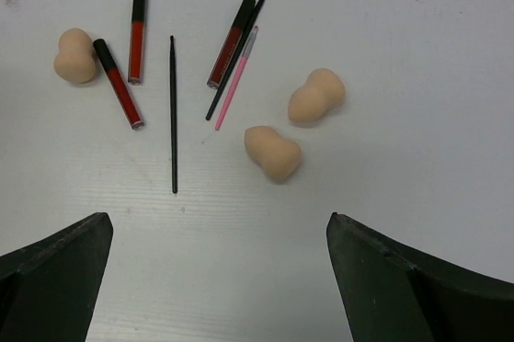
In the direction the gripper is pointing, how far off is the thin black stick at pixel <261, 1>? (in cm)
~29.7 centimetres
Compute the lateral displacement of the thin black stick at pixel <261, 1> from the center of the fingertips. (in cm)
right: 4.5 centimetres
